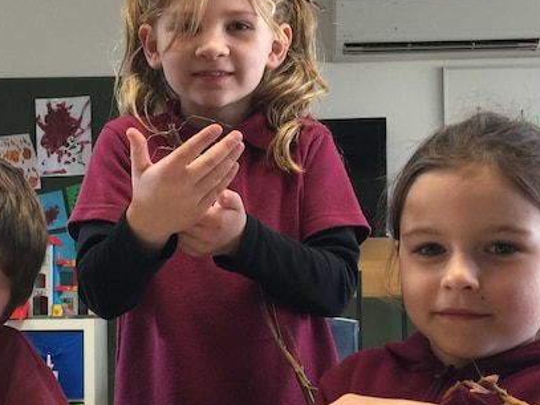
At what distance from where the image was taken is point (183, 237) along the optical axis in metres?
0.86

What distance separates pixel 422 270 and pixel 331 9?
3.33 meters

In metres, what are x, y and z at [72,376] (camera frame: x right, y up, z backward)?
(-0.79, -0.70, -3.20)

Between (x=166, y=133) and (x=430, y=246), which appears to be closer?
(x=430, y=246)

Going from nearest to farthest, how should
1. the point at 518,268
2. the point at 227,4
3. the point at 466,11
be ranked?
the point at 518,268
the point at 227,4
the point at 466,11

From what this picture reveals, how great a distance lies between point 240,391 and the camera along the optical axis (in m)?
0.97

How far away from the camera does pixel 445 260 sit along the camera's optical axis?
811 millimetres

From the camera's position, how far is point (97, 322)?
10.9 ft

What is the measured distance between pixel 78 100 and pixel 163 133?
309 cm

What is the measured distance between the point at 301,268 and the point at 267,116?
9.4 inches

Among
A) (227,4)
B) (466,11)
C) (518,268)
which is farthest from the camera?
(466,11)

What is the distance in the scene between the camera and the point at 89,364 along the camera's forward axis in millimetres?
3196

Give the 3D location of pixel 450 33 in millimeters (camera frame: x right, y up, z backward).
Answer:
(830, 776, -3886)

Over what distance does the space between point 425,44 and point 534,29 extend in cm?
49

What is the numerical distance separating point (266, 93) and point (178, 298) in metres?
0.29

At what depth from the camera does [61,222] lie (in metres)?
3.91

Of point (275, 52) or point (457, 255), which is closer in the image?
point (457, 255)

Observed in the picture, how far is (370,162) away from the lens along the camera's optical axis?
154 inches

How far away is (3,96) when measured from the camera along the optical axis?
3943 millimetres

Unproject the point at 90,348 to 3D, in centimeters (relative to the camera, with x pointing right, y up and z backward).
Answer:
(-72, -58, -320)

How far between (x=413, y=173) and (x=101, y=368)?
2.90 meters

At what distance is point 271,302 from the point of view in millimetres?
968
